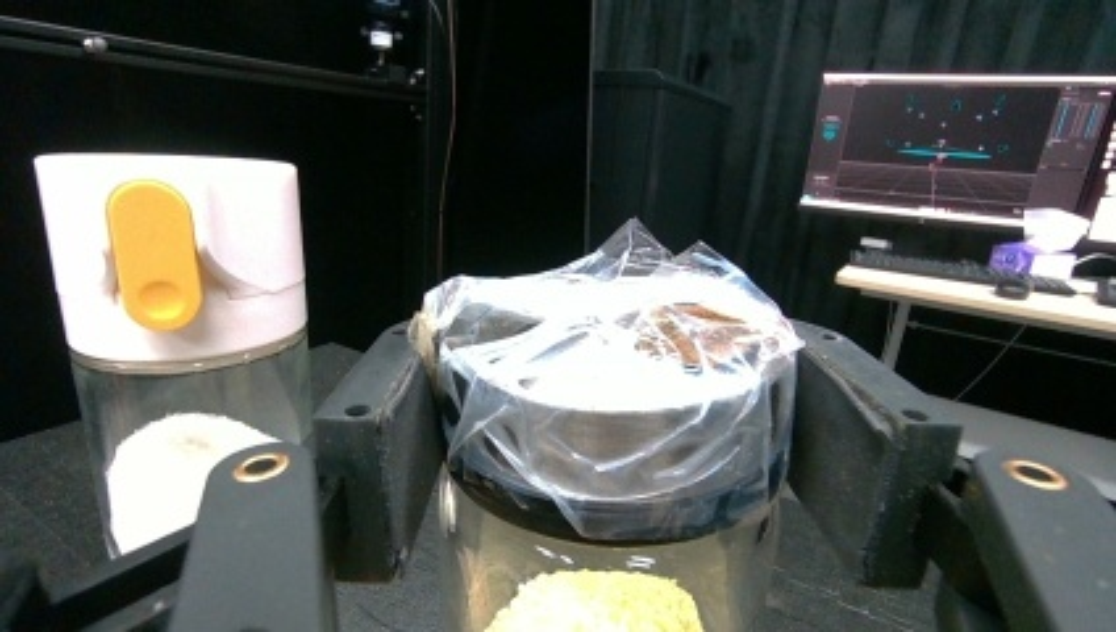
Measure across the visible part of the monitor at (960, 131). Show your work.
Real size ≈ 34.6 cm
Edges: (958, 223), (962, 76)
Apparent size = √((962 − 958)² + (223 − 76)²) = 147 px
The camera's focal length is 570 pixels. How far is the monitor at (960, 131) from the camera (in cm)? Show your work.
Depth = focal length × real size / apparent size = 570 × 34.6 / 147 = 134.2 cm
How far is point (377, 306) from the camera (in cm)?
140.0
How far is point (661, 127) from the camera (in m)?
1.411
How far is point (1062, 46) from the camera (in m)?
1.403
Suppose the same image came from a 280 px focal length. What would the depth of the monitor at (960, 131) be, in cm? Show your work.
Depth = focal length × real size / apparent size = 280 × 34.6 / 147 = 65.9 cm
